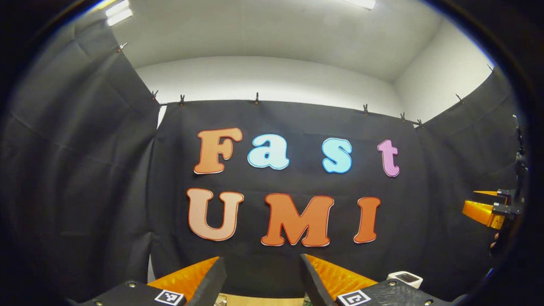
Judge whether point (141, 136) lies more than 51cm away from the camera.
[a] No
[b] Yes

[b]

How far is point (334, 63) from where the picture was taken?
[a] 788.6cm
[b] 1533.0cm
[c] 208.7cm
[d] 405.7cm

[c]

does point (163, 126) sit closer to the lens than point (142, 254) does
[a] Yes
[b] No

[b]

Tell me which of point (332, 159) and point (245, 53) is more distant from the lens.
[a] point (245, 53)
[b] point (332, 159)

[a]

I need to know: is point (340, 218) over 110cm from the camera?
[a] Yes
[b] No

[b]

Kindly provide the distance between point (334, 63) and point (142, 254).
[a] 295.2cm
[b] 141.1cm
[c] 617.5cm

[a]

